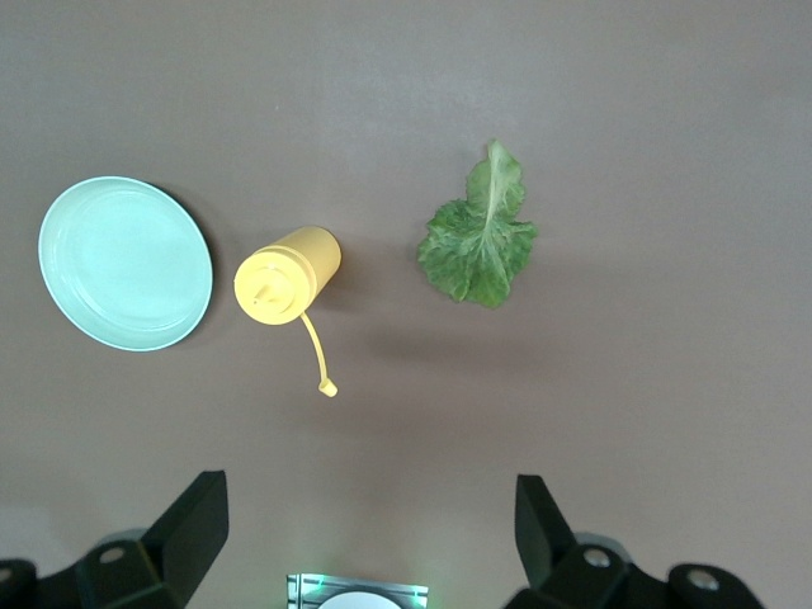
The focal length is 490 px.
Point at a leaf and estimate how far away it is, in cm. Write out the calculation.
Position in the image: (475, 250)
Endpoints: (443, 292), (523, 185)
Apparent span = √((523 − 443)² + (292 − 185)²) = 134 px
Real span ≈ 14.3 cm
Distance = focal length × real span ÷ apparent span = 490 × 14.3 ÷ 134 = 52.3 cm
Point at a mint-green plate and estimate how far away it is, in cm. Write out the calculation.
Position in the image: (124, 260)
Endpoints: (58, 197), (190, 329)
Apparent span = √((190 − 58)² + (329 − 197)²) = 187 px
Real span ≈ 19.7 cm
Distance = focal length × real span ÷ apparent span = 490 × 19.7 ÷ 187 = 51.6 cm
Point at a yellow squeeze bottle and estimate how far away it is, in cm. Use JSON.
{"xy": [281, 279], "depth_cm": 38.6}
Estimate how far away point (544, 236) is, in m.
0.54
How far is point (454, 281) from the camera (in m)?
0.55
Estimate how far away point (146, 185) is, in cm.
52.1
